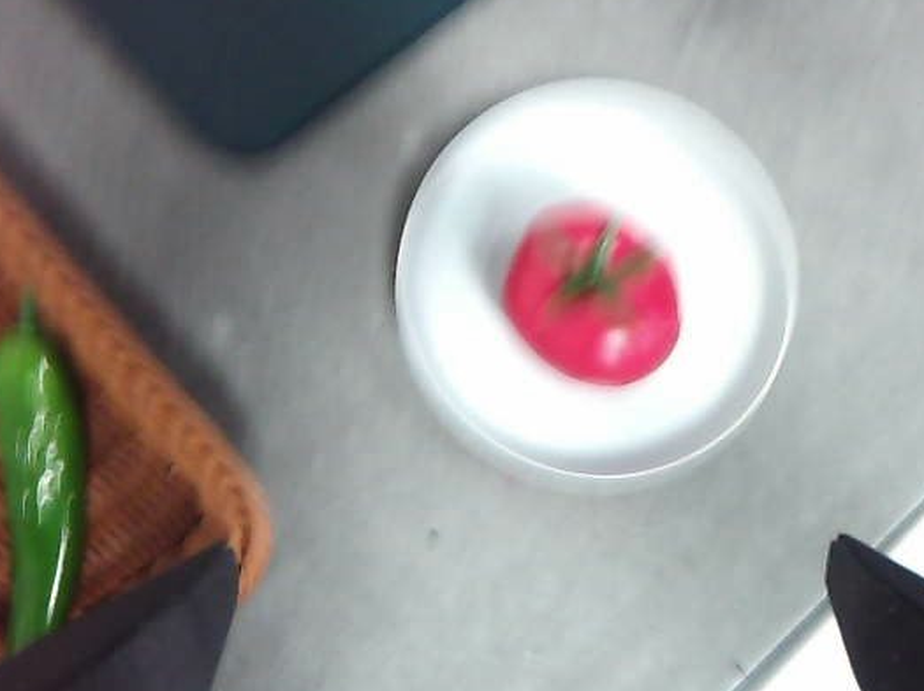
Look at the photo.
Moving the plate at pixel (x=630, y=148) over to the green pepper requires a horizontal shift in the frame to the left.
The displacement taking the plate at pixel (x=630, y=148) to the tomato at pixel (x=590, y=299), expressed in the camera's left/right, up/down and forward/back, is 0.023m left, 0.078m down and 0.048m back.
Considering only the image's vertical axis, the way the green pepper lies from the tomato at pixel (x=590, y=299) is down.
